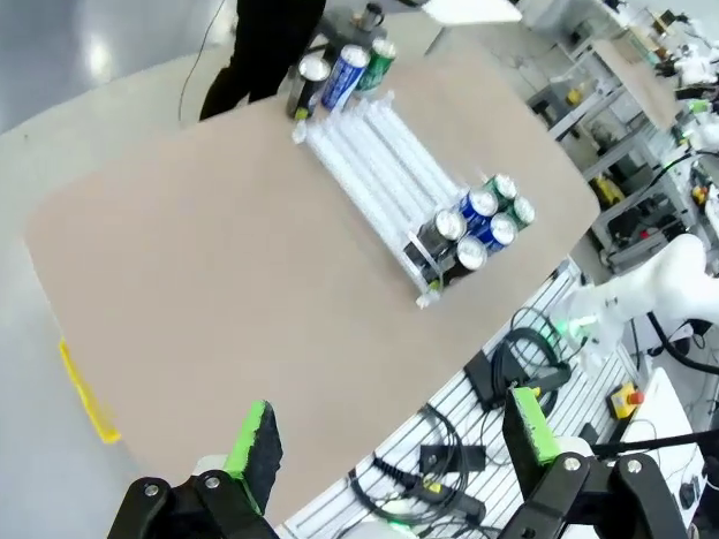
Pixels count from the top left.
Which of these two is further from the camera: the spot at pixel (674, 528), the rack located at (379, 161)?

The rack located at (379, 161)

